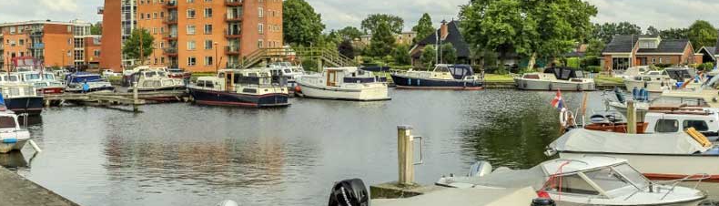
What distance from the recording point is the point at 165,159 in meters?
38.0

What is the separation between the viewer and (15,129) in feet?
126

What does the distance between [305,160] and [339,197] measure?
17765mm

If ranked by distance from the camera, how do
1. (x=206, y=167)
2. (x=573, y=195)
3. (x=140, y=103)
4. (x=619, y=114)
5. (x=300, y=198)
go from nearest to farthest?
(x=573, y=195), (x=300, y=198), (x=206, y=167), (x=619, y=114), (x=140, y=103)

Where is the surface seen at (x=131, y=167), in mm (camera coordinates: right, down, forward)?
(-8684, 2439, 35646)

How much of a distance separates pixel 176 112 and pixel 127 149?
24.7m

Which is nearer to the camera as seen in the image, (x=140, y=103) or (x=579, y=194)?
(x=579, y=194)

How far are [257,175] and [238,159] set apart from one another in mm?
5378

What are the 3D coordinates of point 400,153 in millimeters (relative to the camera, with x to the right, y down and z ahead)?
(1039, 1310, 24538)

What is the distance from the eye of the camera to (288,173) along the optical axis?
33.6 metres

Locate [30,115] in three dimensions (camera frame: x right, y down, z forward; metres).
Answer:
(-21.84, 0.81, 61.96)

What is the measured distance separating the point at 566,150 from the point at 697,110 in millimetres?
8452

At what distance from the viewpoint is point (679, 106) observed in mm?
39531

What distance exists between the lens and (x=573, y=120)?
36.8 metres

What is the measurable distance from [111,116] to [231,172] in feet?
106

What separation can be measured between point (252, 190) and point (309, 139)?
1738 centimetres

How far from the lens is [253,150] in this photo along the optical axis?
4145cm

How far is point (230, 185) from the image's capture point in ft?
100

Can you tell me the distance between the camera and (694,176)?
29322 millimetres

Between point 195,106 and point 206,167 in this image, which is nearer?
point 206,167

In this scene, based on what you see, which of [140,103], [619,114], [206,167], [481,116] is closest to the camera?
[206,167]

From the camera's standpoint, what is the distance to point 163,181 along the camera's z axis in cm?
3143

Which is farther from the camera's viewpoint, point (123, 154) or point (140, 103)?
point (140, 103)
